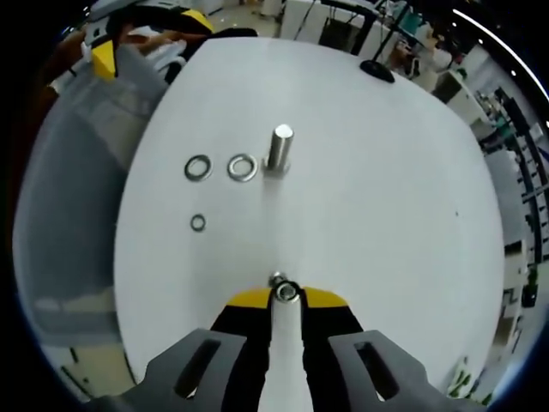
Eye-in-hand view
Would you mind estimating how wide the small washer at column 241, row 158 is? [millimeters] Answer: about 36 mm
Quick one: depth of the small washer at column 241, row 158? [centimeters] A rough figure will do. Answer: about 21 cm
